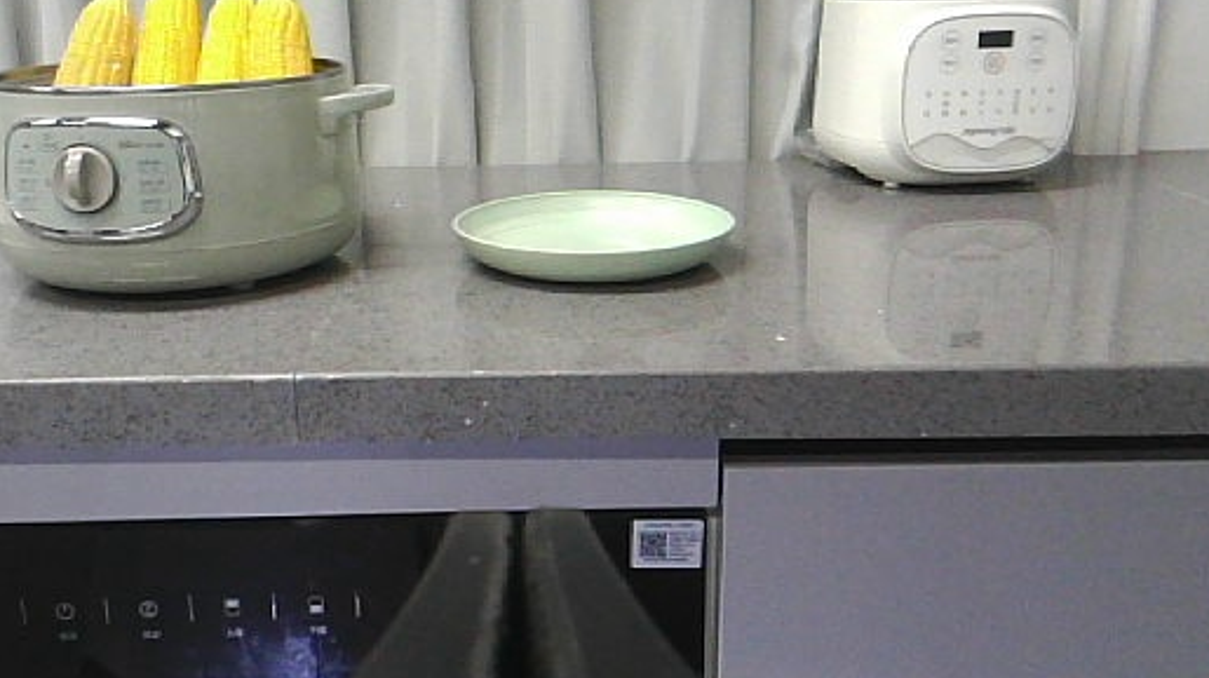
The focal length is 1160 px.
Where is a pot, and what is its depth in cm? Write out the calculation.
Position in the image: (153, 188)
Edges: (174, 86), (179, 290)
Apparent span = sqrt((179 - 174)^2 + (290 - 86)^2) = 204 px
Real span ≈ 12.5 cm
Depth = focal length * real span / apparent span = 1160 * 12.5 / 204 = 71.1 cm
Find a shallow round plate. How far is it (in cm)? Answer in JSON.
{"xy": [564, 235], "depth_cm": 86.6}
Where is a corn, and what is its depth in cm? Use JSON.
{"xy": [102, 48], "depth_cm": 82.9}
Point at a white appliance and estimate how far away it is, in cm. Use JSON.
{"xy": [947, 36], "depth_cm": 96.9}
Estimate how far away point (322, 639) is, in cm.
66.7
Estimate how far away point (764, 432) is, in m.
0.610
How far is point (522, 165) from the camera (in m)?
1.216
